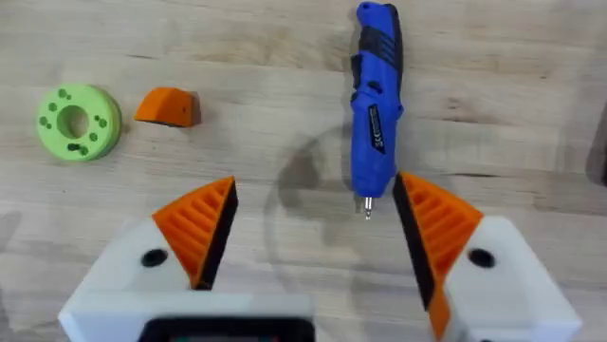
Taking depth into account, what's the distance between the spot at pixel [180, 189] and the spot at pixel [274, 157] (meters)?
Close to 0.118 meters.
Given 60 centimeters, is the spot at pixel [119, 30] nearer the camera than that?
yes
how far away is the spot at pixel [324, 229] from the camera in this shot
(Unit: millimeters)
Its depth is about 404 millimeters.
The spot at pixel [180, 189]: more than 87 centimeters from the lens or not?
no
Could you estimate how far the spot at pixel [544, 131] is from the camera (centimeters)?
I'd estimate 38.9 centimeters.
